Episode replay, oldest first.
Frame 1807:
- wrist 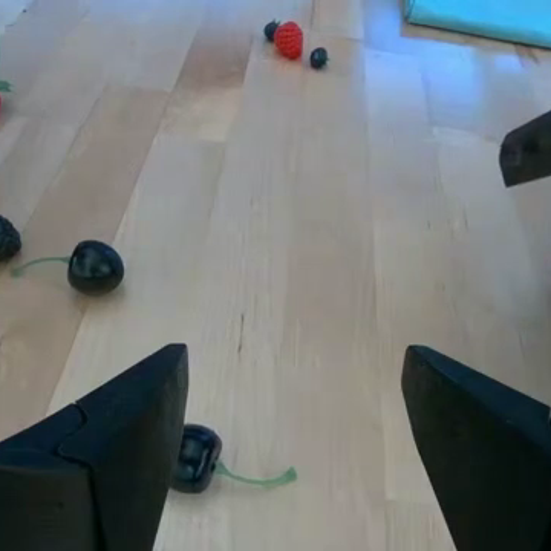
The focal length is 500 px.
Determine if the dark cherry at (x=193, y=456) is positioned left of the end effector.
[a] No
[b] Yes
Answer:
[b]
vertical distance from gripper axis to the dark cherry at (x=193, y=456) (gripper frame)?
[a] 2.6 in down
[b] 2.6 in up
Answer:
[a]
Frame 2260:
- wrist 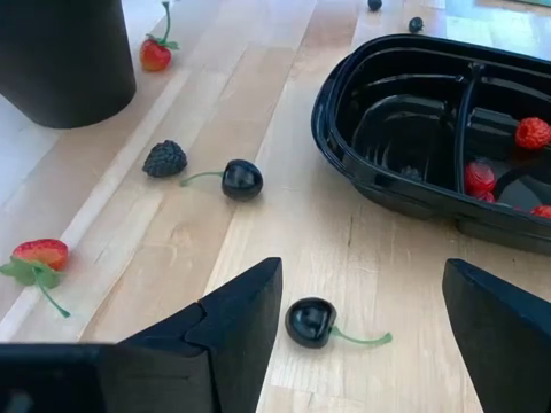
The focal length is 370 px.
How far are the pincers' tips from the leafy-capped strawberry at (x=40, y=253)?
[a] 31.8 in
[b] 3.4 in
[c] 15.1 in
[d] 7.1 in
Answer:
[d]
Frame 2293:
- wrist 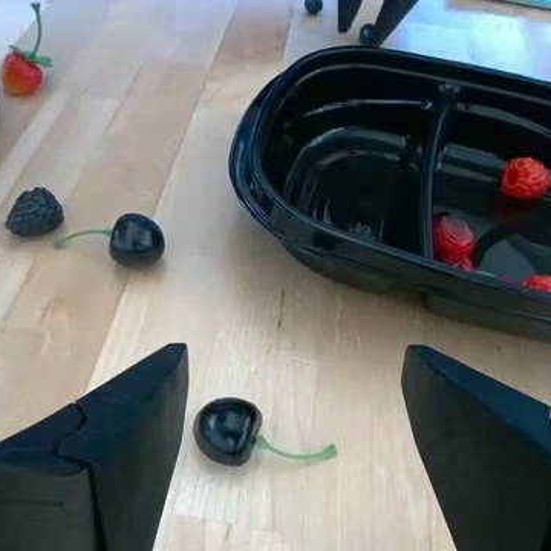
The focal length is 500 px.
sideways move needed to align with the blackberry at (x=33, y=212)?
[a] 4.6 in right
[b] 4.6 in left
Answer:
[b]
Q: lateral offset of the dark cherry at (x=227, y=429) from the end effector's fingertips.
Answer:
0.8 in left.
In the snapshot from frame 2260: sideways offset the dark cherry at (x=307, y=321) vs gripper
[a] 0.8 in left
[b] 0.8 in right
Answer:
[a]
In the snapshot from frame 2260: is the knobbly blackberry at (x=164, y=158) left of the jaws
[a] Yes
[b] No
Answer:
[a]
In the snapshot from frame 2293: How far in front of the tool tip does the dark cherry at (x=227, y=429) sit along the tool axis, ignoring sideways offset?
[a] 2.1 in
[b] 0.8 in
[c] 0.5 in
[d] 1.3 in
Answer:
[a]
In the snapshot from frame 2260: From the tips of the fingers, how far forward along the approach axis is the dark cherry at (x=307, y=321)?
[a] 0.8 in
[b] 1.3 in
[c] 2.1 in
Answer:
[c]
